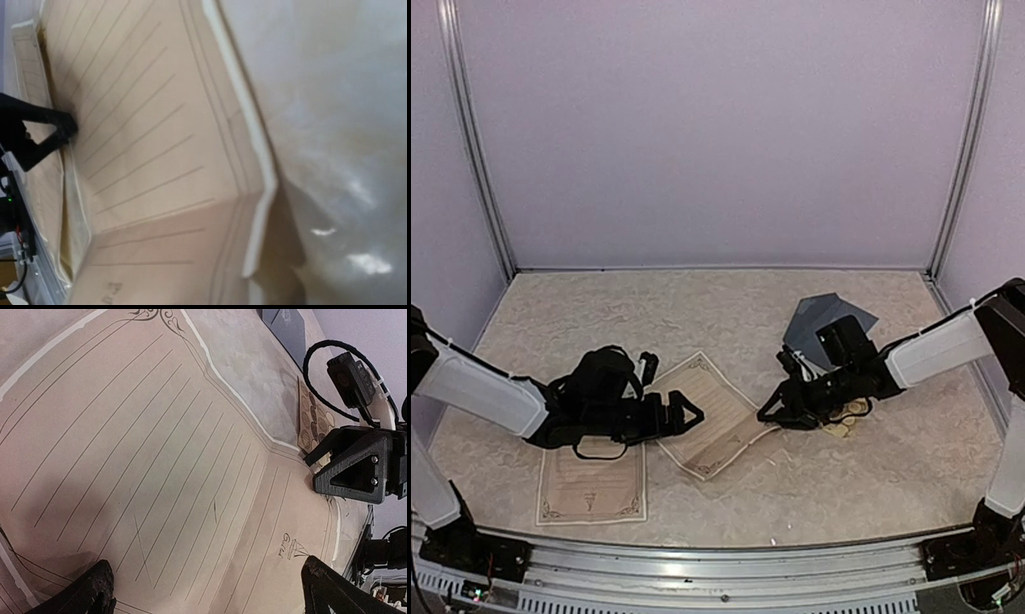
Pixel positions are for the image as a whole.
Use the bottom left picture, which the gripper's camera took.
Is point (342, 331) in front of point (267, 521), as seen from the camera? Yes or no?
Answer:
no
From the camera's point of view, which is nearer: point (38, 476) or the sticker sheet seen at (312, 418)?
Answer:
point (38, 476)
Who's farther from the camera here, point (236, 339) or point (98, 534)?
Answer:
point (236, 339)
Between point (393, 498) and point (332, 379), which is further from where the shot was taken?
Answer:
point (393, 498)
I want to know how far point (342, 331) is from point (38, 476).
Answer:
around 31.0 inches
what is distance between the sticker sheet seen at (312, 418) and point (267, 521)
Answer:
around 7.5 inches
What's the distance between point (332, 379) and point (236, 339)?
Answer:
around 4.1 inches
